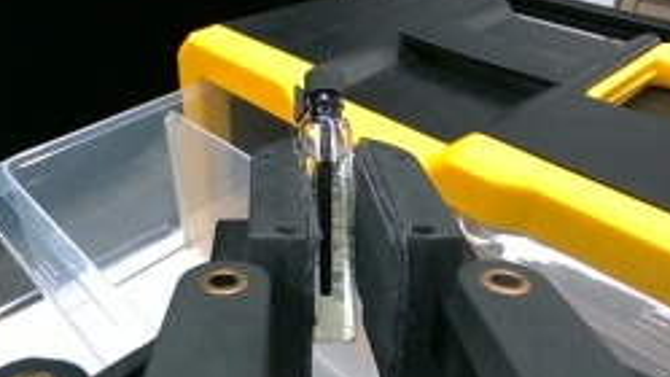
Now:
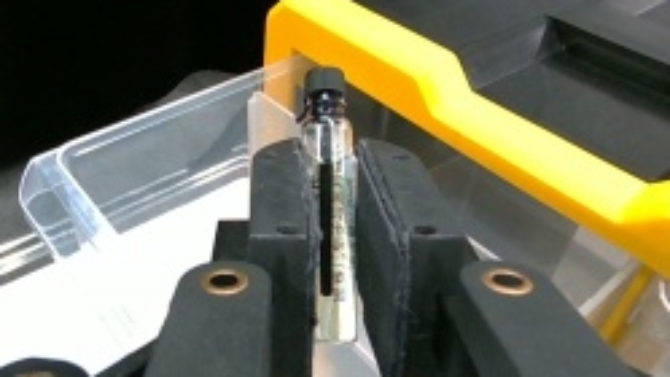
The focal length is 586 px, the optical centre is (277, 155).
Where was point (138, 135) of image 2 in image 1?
[72, 151]
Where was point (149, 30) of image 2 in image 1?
[122, 92]
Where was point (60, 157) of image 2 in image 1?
[6, 168]
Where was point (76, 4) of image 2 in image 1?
[50, 71]
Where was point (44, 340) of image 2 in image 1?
out of view
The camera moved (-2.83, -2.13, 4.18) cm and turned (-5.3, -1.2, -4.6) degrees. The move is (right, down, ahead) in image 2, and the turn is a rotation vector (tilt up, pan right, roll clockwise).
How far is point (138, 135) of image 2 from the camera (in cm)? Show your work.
In image 1: (72, 151)
Lens distortion: small
Without the rotation = (72, 151) rotated by (5.3, 1.2, 4.6) degrees = (88, 81)
Disparity in y = 81 - 135 = -54 px
Pixels from centre = 81 - 155 = -74 px
Depth = (focal length × move down - pixels from centre × move ahead) / disparity = (586 × (-2.13) - (-74) × 4.18) / (-54) = (-1248.18 - (-309.32)) / (-54) = -938.86 / (-54) = 17.4 cm
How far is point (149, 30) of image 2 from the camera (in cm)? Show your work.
In image 1: (122, 92)
Lens distortion: small
Without the rotation = (122, 92) rotated by (5.3, 1.2, 4.6) degrees = (141, 25)
Disparity in x = 141 - 149 = -8 px, too small to triangulate
Depth ≈ 133.4 cm
